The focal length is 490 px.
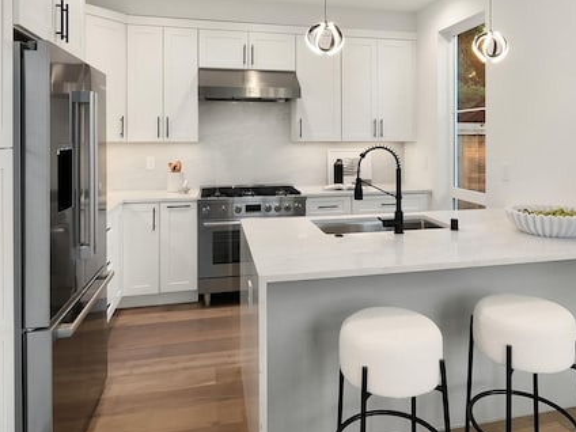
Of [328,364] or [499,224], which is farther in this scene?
[499,224]

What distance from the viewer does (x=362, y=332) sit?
1703 millimetres

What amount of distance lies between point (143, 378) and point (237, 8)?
10.6 ft

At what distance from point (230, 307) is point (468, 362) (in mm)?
2342

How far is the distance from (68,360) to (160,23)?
10.1 ft

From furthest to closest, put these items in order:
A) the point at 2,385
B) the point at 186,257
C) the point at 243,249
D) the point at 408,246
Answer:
the point at 186,257 > the point at 243,249 > the point at 408,246 > the point at 2,385

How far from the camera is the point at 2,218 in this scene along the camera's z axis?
5.62ft

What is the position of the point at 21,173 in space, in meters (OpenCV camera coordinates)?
(-0.94, -0.15, 1.79)

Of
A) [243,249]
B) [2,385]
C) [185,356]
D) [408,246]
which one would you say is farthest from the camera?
[185,356]

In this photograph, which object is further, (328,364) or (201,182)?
(201,182)

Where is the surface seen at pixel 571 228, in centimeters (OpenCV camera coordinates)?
(129, 6, 214)

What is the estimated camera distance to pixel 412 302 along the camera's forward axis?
2.21 m

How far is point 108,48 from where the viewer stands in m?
4.01

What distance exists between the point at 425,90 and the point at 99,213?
3247 millimetres

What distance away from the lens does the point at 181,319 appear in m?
3.89

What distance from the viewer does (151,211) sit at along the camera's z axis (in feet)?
13.3

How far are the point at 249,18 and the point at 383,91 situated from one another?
145 centimetres

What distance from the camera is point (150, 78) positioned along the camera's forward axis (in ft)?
13.9

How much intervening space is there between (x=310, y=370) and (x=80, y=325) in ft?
3.32

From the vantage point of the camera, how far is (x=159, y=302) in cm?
426

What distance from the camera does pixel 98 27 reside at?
3.92 metres

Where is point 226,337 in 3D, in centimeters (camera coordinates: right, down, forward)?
(-43, 85, 351)

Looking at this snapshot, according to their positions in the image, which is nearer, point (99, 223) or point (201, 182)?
point (99, 223)
